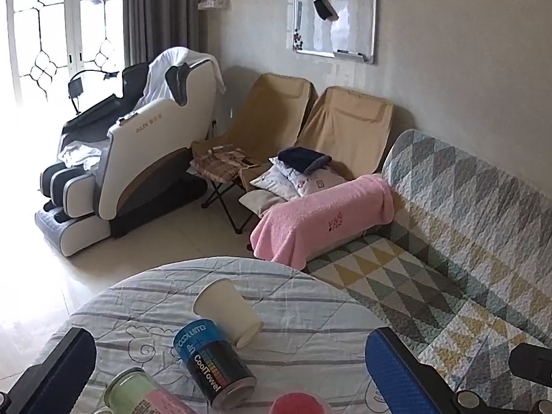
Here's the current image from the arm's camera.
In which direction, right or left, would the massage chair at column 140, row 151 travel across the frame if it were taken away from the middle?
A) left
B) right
A

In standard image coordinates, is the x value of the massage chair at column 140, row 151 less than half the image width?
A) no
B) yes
B

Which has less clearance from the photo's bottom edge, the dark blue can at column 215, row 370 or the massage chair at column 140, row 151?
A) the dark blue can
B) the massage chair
A

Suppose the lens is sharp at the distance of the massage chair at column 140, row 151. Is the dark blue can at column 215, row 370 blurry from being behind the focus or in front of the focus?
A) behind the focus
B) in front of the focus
B

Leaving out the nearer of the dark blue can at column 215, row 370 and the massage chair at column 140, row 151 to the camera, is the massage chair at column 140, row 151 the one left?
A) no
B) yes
B

